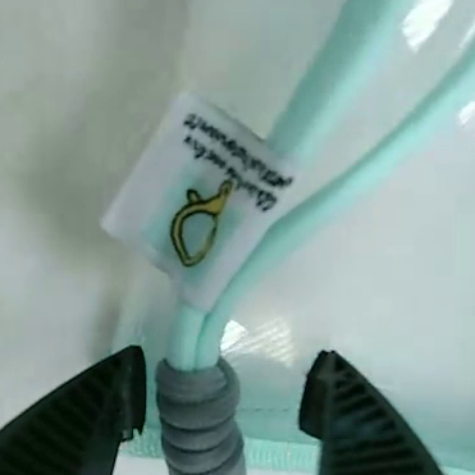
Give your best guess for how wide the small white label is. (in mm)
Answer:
27
